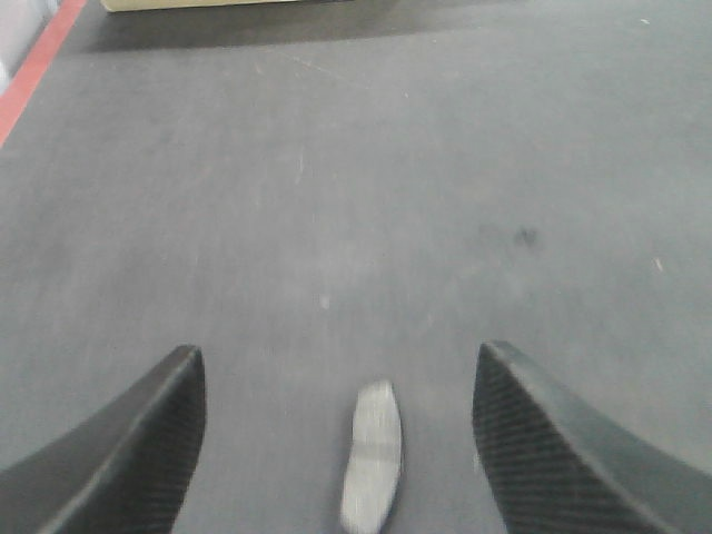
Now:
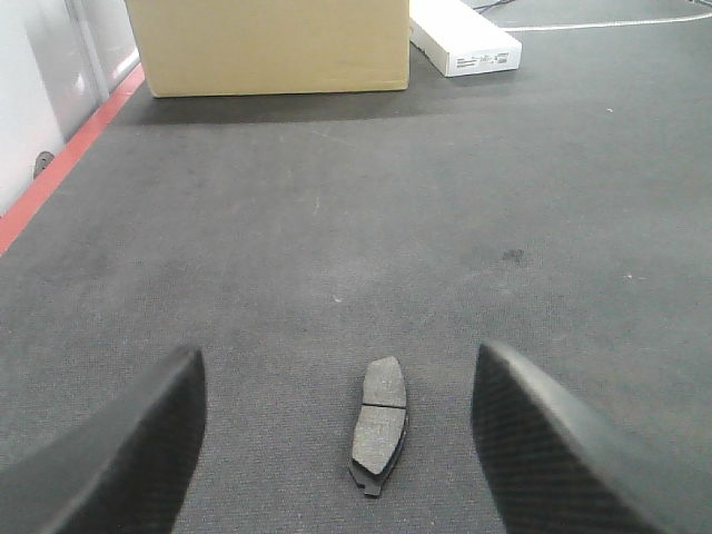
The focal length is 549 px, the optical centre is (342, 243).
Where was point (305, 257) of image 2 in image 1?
[288, 241]
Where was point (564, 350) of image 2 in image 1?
[581, 369]
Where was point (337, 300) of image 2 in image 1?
[324, 303]
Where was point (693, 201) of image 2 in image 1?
out of view
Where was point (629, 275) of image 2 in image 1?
[657, 262]
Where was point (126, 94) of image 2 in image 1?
[76, 6]
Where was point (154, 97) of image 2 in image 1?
[107, 11]
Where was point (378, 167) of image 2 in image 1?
[371, 110]
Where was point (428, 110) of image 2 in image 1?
[430, 25]
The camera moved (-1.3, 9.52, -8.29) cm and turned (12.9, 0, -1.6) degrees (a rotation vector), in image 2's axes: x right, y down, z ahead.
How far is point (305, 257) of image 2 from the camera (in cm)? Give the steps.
Match in image 1: (288, 241)
Lens distortion: small
Corrected for the turn = (288, 241) rotated by (-12.9, 0, 1.6) degrees = (285, 365)
Shift in y = 365 − 257 = 108 px
Pixels from centre = 365 − 243 = 122 px
Depth = (focal length × move down − pixels from centre × move ahead) / shift = (549 × 9.52 − 122 × (-8.29)) / 108 = (5226.48 − (-1011.38)) / 108 = 6237.86 / 108 = 57.8 cm
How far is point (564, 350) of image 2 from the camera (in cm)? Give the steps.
Match in image 1: (581, 369)
Lens distortion: small
Corrected for the turn = (581, 369) rotated by (-12.9, 0, 1.6) degrees = (595, 516)
Shift in y = 516 − 350 = 166 px
Pixels from centre = 516 − 243 = 273 px
Depth = (focal length × move down − pixels from centre × move ahead) / shift = (549 × 9.52 − 273 × (-8.29)) / 166 = (5226.48 − (-2263.17)) / 166 = 7489.65 / 166 = 45.1 cm
